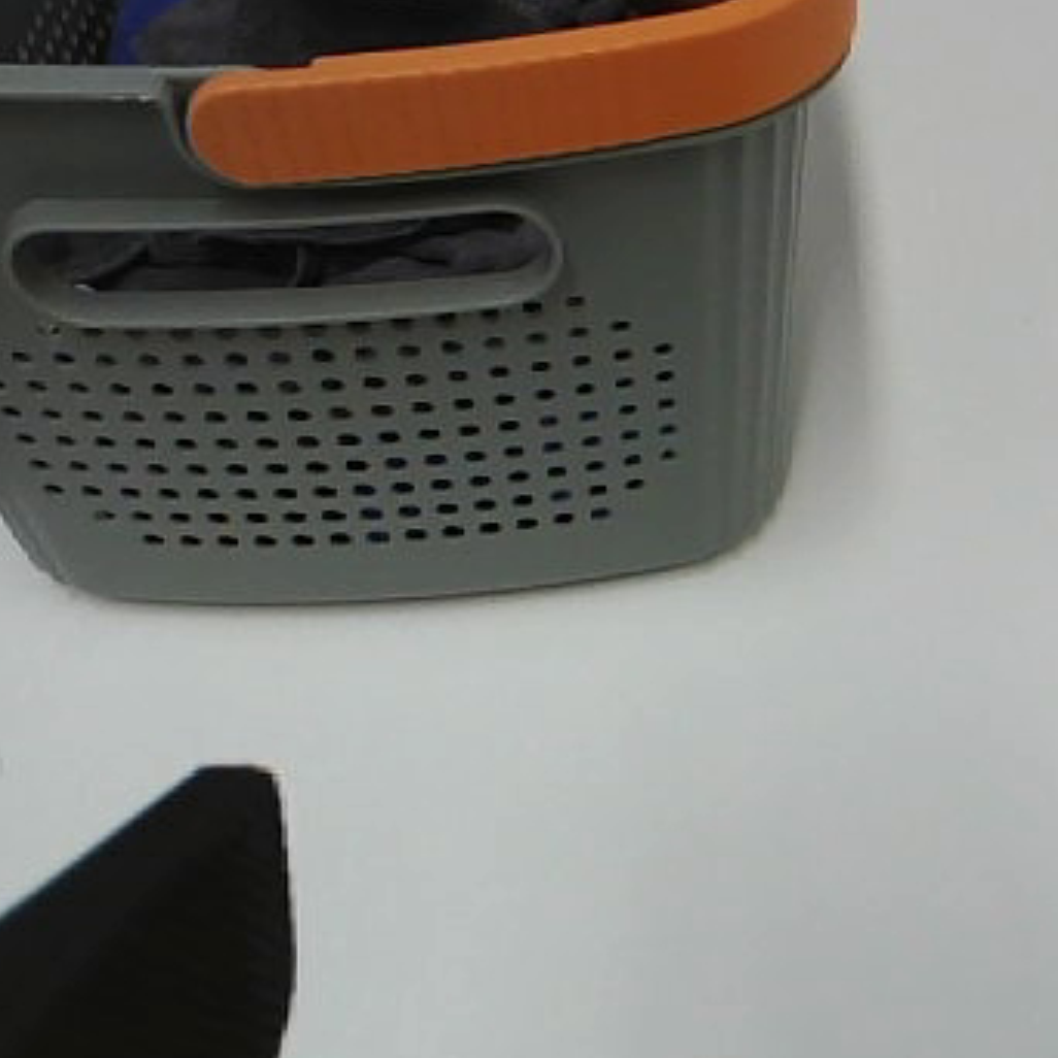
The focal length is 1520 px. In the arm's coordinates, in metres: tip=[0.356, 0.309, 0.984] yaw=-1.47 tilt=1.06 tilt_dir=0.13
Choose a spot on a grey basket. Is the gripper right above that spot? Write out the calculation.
Grey basket: pixel (372, 456)
Where the gripper would land: below the picture
Offset right in the picture ≈ -0.099 m
Offset up in the picture ≈ 0.203 m
Picture right, in the arm's axes = (cos(yaw), sin(yaw)) = (cos(-1.47), sin(-1.47)) = (0.101, -0.995)
Picture up, in the arm's axes = (-sin(yaw), cos(yaw)) = (0.995, 0.101)
Move = offset right × picture right + offset up × picture up = -0.099 × (0.101, -0.995) + 0.203 × (0.995, 0.101) = (0.192, 0.119) m
Target = tip + move = (0.356, 0.309) + (0.192, 0.119) = (0.548, 0.428) m
Length of the move = √(0.192² + 0.119²) = 0.226 m
Lined up (within 0.02 m)? 0.226 ≥ 0.02, so no
